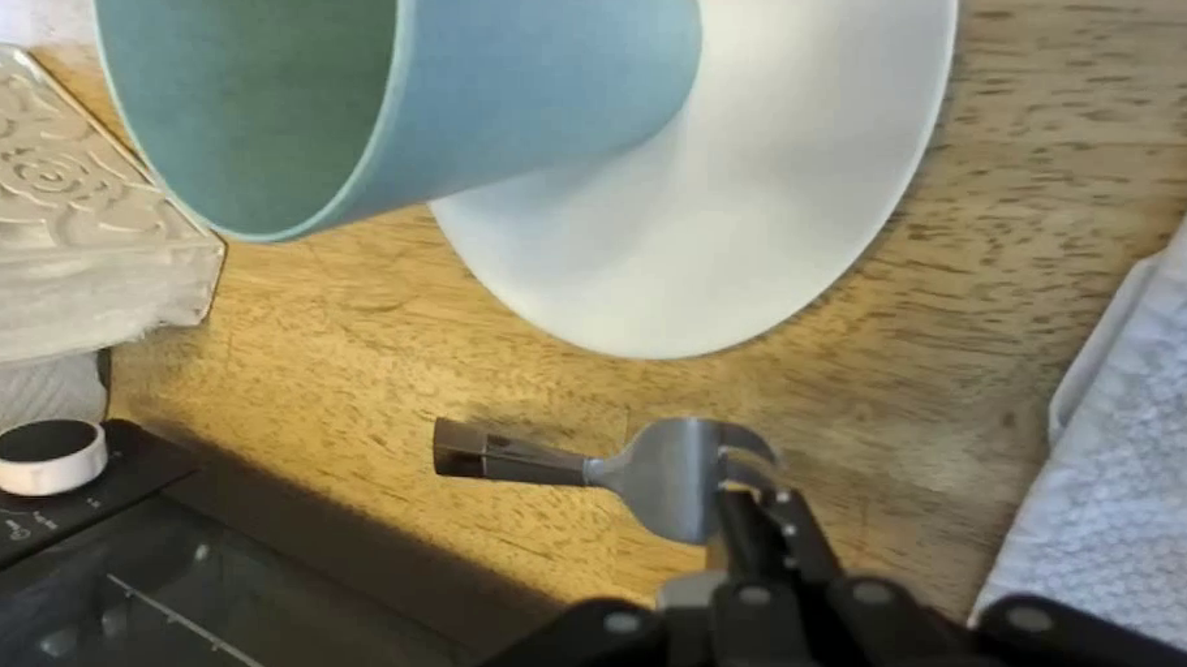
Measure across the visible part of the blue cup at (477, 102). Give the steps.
Physical span ≈ 13.9 cm
Opposite edges: (116, 102), (683, 102)
Span in the image = 683 − 116 = 567 px
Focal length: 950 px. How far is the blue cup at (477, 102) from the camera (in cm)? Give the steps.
Depth = focal length × physical span / span in the image = 950 × 13.9 / 567 = 23.3 cm
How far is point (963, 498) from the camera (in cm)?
25.9
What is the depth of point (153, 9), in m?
0.203
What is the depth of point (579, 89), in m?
0.210
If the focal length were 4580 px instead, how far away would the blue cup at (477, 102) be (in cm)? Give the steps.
Depth = focal length × physical span / span in the image = 4580 × 13.9 / 567 = 112.3 cm
